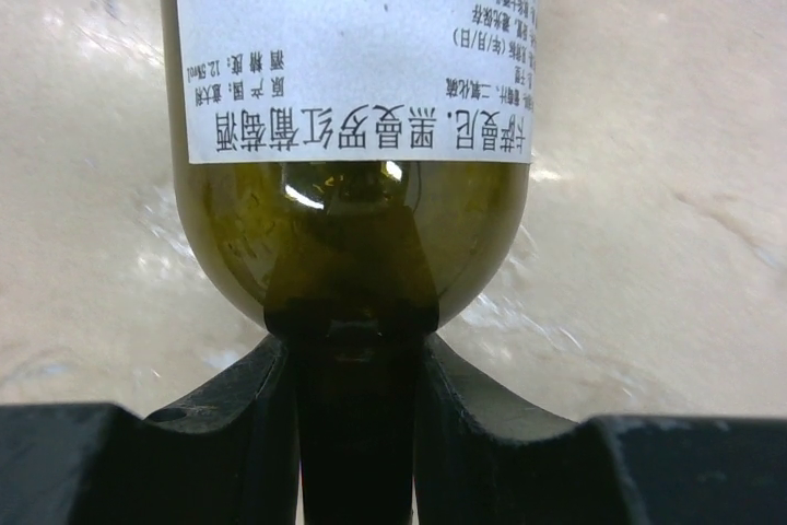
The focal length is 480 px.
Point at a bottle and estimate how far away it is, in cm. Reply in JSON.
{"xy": [350, 109], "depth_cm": 7.6}
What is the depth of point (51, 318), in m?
0.15
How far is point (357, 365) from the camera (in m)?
0.10
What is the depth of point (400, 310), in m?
0.09
